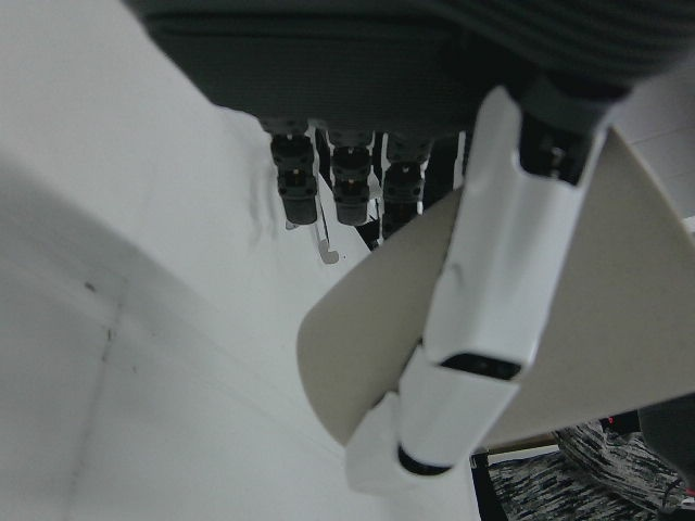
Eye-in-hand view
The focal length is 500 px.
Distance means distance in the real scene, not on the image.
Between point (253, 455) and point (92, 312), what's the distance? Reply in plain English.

The 3D distance between point (253, 455) and point (92, 312) comes to 17.3 centimetres.

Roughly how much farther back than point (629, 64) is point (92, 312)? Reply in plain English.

Point (92, 312) sits deeper in the scene than point (629, 64), by 21.0 centimetres.

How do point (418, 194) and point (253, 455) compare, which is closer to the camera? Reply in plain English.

Between point (418, 194) and point (253, 455), the one more in the foreground is point (418, 194).

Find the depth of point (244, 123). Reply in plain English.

The camera is separated from point (244, 123) by 52.6 centimetres.

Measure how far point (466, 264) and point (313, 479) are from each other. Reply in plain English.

Point (313, 479) lies at a distance from point (466, 264) of about 42.7 centimetres.

